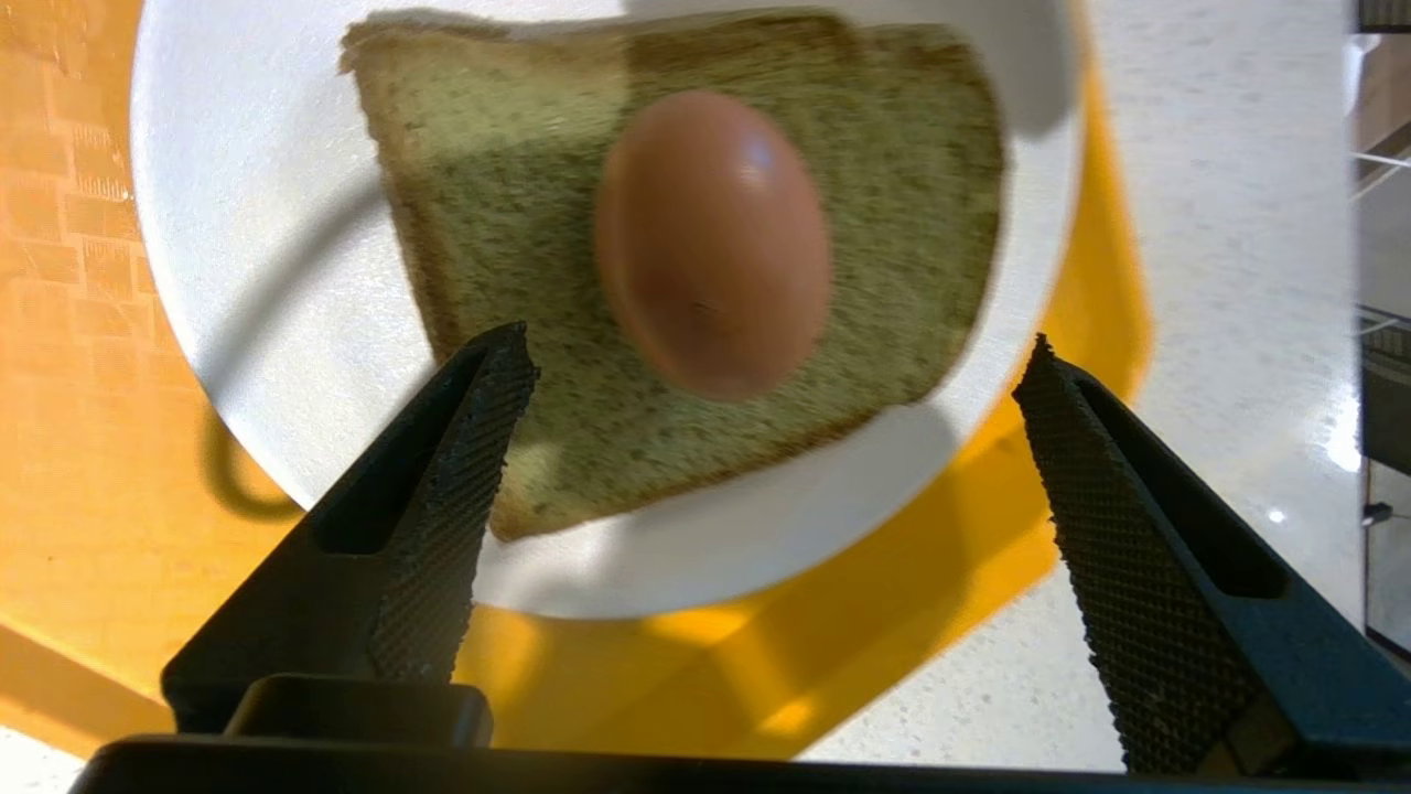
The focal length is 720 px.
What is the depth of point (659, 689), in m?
0.242
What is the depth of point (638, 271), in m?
0.129
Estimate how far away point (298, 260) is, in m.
0.141
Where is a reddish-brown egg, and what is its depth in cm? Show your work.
Pixel: (710, 244)
Opposite edges: (674, 93), (750, 397)
Size in pixels = √((750 - 674)² + (397 - 93)²) = 313 px
Actual size ≈ 5.8 cm
Depth = focal length · actual size / size in pixels = 720 · 5.8 / 313 = 13.3 cm
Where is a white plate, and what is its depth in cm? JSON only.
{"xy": [255, 276], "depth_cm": 13.8}
